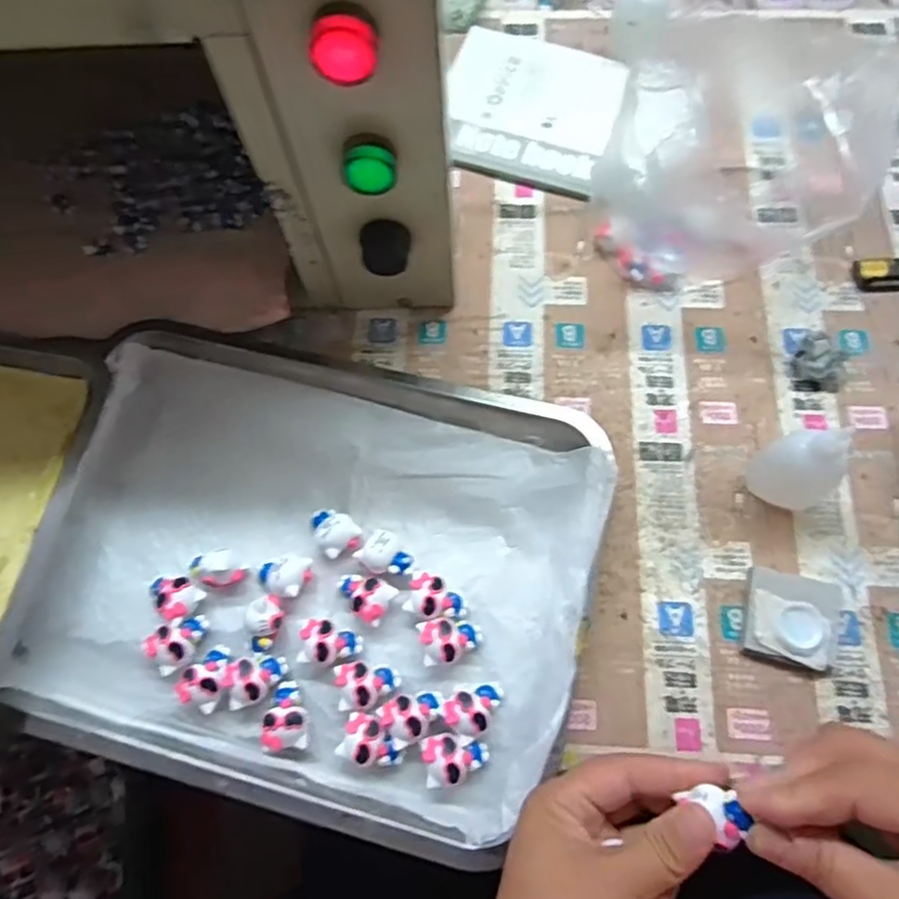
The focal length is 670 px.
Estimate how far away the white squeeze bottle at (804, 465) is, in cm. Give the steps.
Edges: (744, 470), (847, 470)
Real size ≈ 5.9 cm
Apparent size = 847 - 744 = 103 px
Distance = focal length × real size / apparent size = 670 × 5.9 / 103 = 38.4 cm
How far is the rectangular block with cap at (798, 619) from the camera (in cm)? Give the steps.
Edges: (745, 610), (838, 630)
Real size ≈ 5.5 cm
Apparent size = √((838 - 745)² + (630 - 610)²) = 95 px
Distance = focal length × real size / apparent size = 670 × 5.5 / 95 = 38.8 cm
